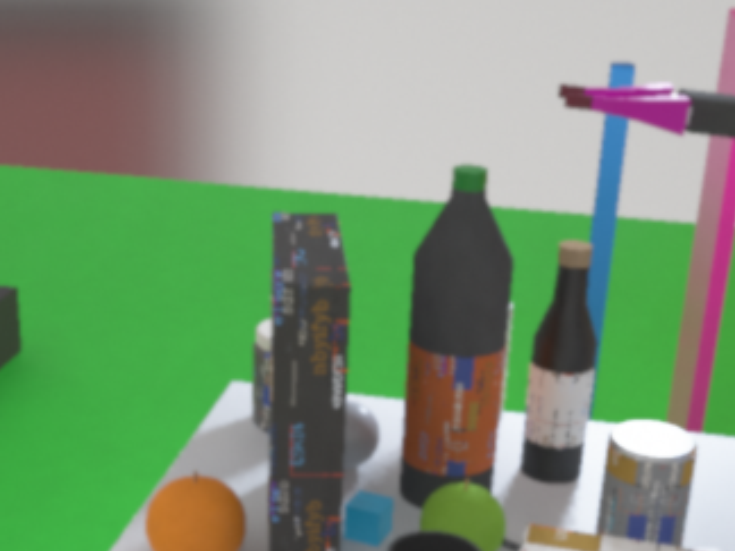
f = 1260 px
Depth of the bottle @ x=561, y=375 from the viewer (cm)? 117.3 centimetres
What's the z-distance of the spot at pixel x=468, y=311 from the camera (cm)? 108.0 centimetres
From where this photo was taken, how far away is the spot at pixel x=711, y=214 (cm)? 277.2 centimetres
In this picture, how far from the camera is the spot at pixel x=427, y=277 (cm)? 108.5 centimetres
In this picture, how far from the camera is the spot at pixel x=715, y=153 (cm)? 283.0 centimetres
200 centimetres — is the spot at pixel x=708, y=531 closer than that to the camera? yes
